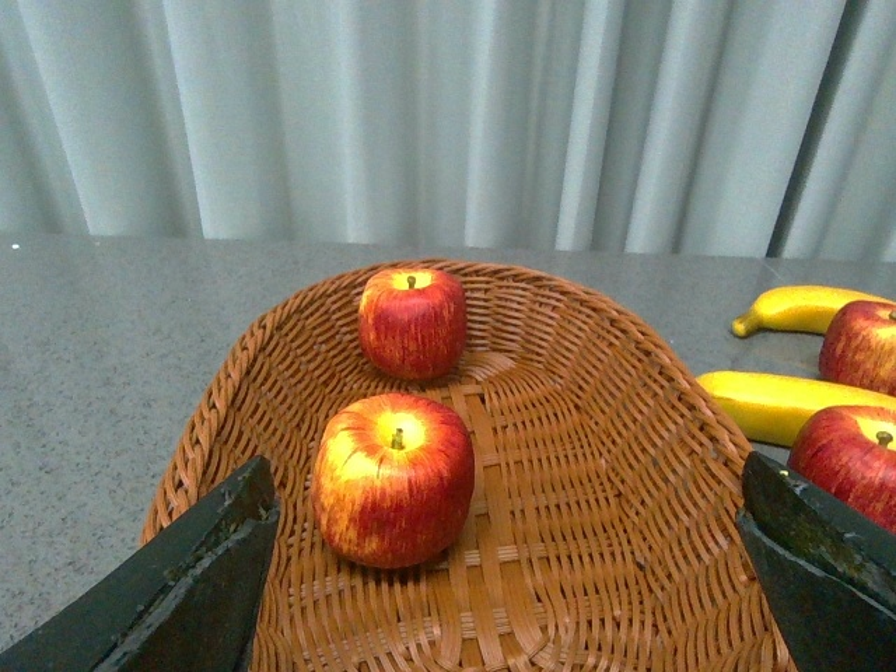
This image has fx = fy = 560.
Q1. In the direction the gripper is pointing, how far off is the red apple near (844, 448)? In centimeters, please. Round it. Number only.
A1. 12

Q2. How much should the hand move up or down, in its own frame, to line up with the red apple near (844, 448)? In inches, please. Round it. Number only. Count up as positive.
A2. -4

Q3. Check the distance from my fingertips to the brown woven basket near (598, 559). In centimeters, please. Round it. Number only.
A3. 17

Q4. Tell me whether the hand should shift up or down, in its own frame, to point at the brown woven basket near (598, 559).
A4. down

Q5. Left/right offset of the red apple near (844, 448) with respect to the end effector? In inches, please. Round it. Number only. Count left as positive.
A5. -7

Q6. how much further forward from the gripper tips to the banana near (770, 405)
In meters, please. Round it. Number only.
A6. 0.19

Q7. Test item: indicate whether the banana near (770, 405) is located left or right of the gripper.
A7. right

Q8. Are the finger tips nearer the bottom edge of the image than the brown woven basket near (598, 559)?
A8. no

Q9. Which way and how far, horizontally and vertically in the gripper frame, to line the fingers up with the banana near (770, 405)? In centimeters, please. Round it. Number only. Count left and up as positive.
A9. -19, -13

